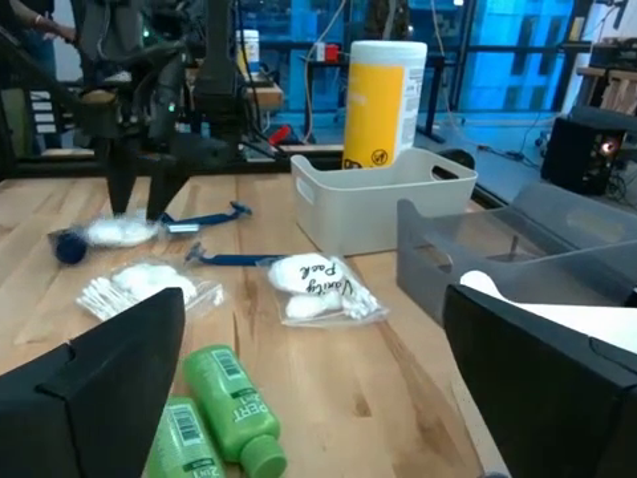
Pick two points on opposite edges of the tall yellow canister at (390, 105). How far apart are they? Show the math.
True size ≈ 10.3 cm
Edges: (346, 102), (418, 107)
Size in the image = √((418 − 346)² + (107 − 102)²) = 72 px
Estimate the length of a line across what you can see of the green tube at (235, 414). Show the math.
True size ≈ 3.4 cm
Edges: (211, 426), (263, 401)
Size in the image = √((263 − 211)² + (426 − 401)²) = 58 px
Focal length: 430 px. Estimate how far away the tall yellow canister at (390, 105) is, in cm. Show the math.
Depth = focal length × true size ÷ size in the image = 430 × 10.3 ÷ 72 = 61.5 cm
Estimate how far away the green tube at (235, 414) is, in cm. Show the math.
Depth = focal length × true size ÷ size in the image = 430 × 3.4 ÷ 58 = 25.2 cm
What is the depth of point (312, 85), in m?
4.760
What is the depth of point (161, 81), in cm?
44.4
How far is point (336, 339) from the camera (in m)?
0.351
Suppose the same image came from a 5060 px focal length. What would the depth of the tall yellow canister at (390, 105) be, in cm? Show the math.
Depth = focal length × true size ÷ size in the image = 5060 × 10.3 ÷ 72 = 723.9 cm
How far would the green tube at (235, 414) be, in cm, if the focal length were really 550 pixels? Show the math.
Depth = focal length × true size ÷ size in the image = 550 × 3.4 ÷ 58 = 32.2 cm
